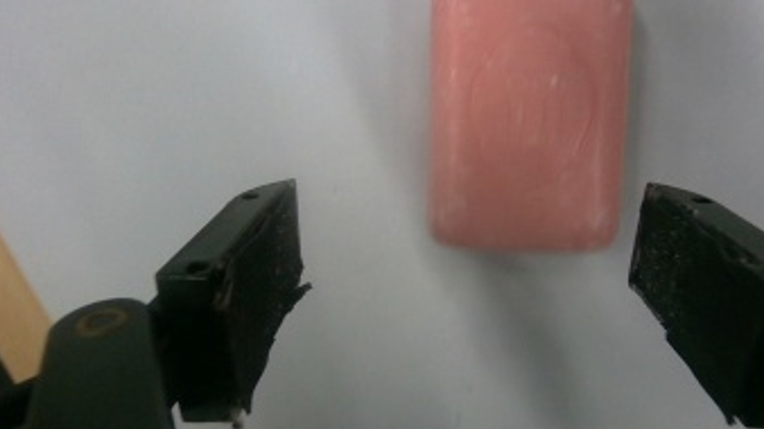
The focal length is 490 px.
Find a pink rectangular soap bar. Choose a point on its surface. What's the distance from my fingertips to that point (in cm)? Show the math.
Where the fingertips would meet: at (456, 220), depth ≈ 11.2 cm
Pink rectangular soap bar: at (530, 19), depth ≈ 12.6 cm
Ahead = object depth - fingertip depth = 12.6 - 11.2 = 1.4 cm
Right of the fingertips ≈ 2.0 cm
Down from the fingertips ≈ -5.1 cm
Total distance = √(ahead² + right² + down²) = √(1.4² + 2.0² + (-5.1)²) = 5.7 cm
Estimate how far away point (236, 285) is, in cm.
7.1
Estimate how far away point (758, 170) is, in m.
0.16
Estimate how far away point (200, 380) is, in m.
0.07
